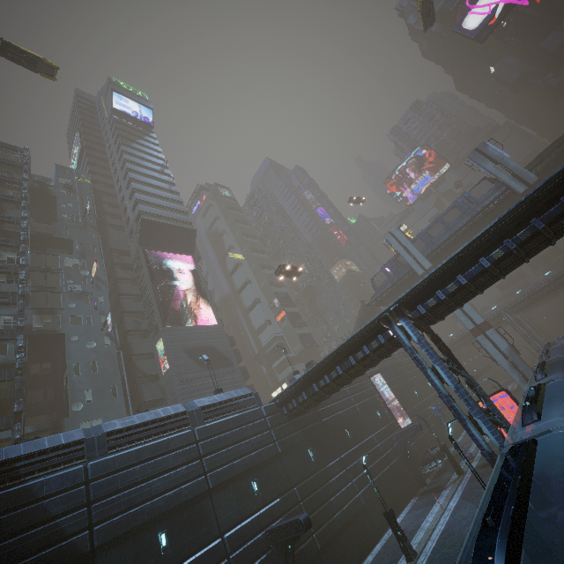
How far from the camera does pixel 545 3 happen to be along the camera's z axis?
5325 centimetres

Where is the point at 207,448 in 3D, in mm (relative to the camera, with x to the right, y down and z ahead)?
(-4873, 10928, 18453)

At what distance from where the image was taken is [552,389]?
1411 centimetres

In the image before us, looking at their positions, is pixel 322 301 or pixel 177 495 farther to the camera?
pixel 322 301

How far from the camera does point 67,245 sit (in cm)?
3881

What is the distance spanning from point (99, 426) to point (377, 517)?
22164 millimetres

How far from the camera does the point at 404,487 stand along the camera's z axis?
1051 inches

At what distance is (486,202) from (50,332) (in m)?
52.2

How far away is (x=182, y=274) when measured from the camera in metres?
56.6

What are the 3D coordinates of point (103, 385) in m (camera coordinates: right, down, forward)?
(-18.27, 10.60, 28.88)

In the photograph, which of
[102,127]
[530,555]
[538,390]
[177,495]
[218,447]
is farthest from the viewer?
[102,127]

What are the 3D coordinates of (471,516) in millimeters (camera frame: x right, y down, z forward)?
(11848, 14652, 17594)

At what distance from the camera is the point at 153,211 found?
45.9m

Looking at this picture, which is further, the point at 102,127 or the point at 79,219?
the point at 102,127

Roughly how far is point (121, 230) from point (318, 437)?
44367mm

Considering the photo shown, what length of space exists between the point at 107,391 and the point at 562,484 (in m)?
33.5

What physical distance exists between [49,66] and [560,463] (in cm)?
4641

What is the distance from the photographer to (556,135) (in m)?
79.8

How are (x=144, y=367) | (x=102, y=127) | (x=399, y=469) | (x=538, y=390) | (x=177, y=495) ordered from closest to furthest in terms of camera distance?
(x=538, y=390)
(x=177, y=495)
(x=399, y=469)
(x=144, y=367)
(x=102, y=127)

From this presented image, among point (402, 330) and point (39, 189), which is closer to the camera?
point (402, 330)

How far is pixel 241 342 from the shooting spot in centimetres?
6875

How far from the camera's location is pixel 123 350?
34031mm

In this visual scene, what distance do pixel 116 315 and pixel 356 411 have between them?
32918 millimetres
